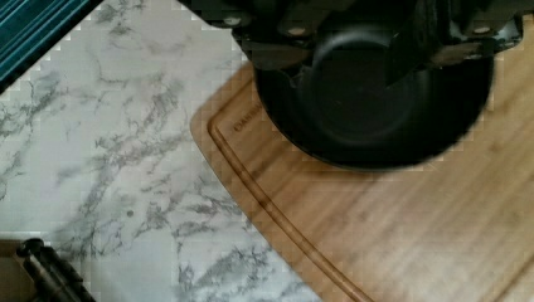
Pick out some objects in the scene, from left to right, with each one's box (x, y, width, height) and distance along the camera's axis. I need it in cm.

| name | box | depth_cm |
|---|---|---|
| teal ridged object | [0, 0, 103, 94] | 41.8 |
| wooden cutting board | [191, 20, 343, 282] | 30.6 |
| black bowl | [256, 23, 238, 148] | 33.7 |

